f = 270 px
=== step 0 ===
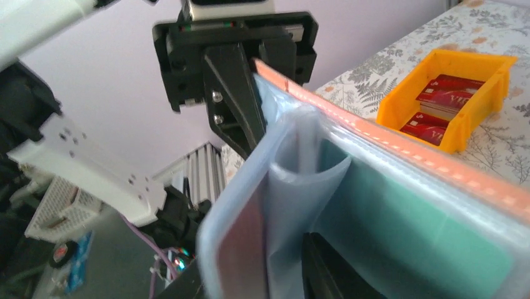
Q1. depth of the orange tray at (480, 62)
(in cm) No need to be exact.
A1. approx. 40 centimeters

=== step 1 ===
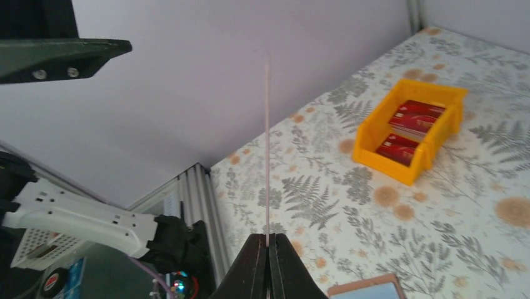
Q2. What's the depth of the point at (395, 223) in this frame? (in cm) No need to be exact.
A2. approx. 44 centimeters

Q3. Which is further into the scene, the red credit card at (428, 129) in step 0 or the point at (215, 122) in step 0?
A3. the red credit card at (428, 129) in step 0

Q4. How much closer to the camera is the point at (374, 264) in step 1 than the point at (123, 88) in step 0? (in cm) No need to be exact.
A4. 21 centimeters

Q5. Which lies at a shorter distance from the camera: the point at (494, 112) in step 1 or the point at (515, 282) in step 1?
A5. the point at (515, 282) in step 1

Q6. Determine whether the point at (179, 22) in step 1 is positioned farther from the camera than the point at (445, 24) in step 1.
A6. nope

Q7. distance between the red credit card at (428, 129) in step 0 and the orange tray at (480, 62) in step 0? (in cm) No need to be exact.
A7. approx. 12 centimeters

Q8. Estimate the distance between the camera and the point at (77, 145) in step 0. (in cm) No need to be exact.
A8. approx. 34 centimeters

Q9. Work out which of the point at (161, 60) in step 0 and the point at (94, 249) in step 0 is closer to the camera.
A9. the point at (161, 60) in step 0

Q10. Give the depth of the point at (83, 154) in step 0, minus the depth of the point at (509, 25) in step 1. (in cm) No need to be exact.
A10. -17 centimeters

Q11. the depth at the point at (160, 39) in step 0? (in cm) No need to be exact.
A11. approx. 15 centimeters

